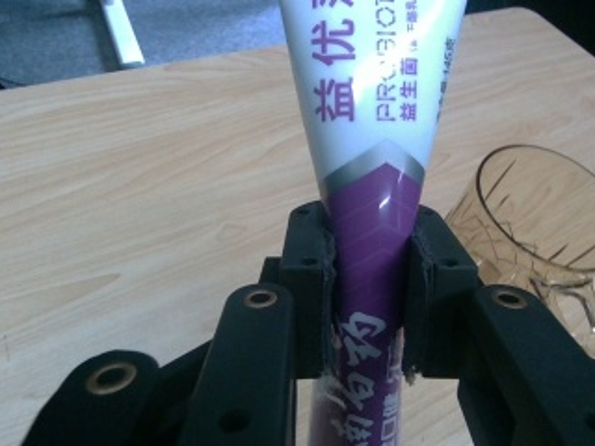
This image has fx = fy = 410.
At what distance from the camera does the surface at (x=510, y=60) appear?
~44.0 cm.
From the camera's viewpoint, is the surface at (x=145, y=34) closer in than the toothpaste tube at (x=376, y=177)? Yes or no?
No.
Let me know the depth of the surface at (x=51, y=279).
~24.9 cm.
